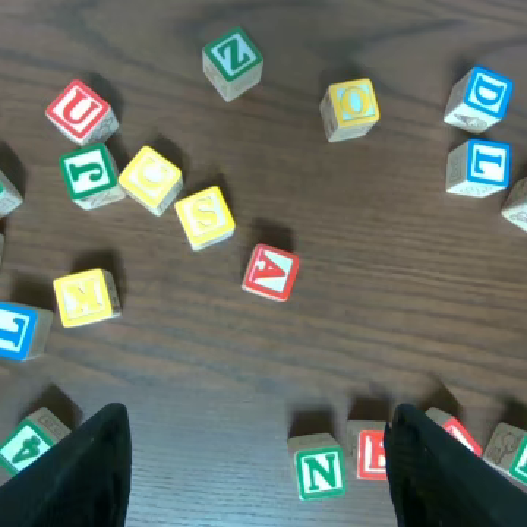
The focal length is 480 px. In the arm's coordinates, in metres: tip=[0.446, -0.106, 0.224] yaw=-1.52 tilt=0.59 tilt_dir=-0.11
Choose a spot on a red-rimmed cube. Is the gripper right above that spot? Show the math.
Red-rimmed cube: at (270, 271)
Where the gripper would land: (216, 356)
Error right in the picture ~ 0.032 m
Error up in the picture ~ 0.054 m
Picture right, in the arm's axes = (cos(yaw), sin(yaw)) = (cos(-1.52), sin(-1.52)) = (0.051, -0.999)
Picture up, in the arm's axes = (-sin(yaw), cos(yaw)) = (0.999, 0.051)
Move = error right * picture right + error up * picture up = 0.032 * (0.051, -0.999) + 0.054 * (0.999, 0.051) = (0.056, -0.029) m
New position = tip + move = (0.446, -0.106) + (0.056, -0.029) = (0.502, -0.135) m
Length of the move = sqrt(0.056**2 + (-0.029)**2) = 0.063 m
Lined up (within 0.02 m)? 0.063 >= 0.02, so no
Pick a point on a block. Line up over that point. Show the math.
Block: at (233, 60)
Where the gripper would land: (216, 356)
Error right in the picture ~ 0.006 m
Error up in the picture ~ 0.192 m
Picture right, in the arm's axes = (cos(yaw), sin(yaw)) = (cos(-1.52), sin(-1.52)) = (0.051, -0.999)
Picture up, in the arm's axes = (-sin(yaw), cos(yaw)) = (0.999, 0.051)
Move = error right * picture right + error up * picture up = 0.006 * (0.051, -0.999) + 0.192 * (0.999, 0.051) = (0.192, 0.004) m
New position = tip + move = (0.446, -0.106) + (0.192, 0.004) = (0.638, -0.102) m
Length of the move = sqrt(0.192**2 + 0.004**2) = 0.192 m
Lined up before the move (within 0.02 m)? 0.192 >= 0.02, so no
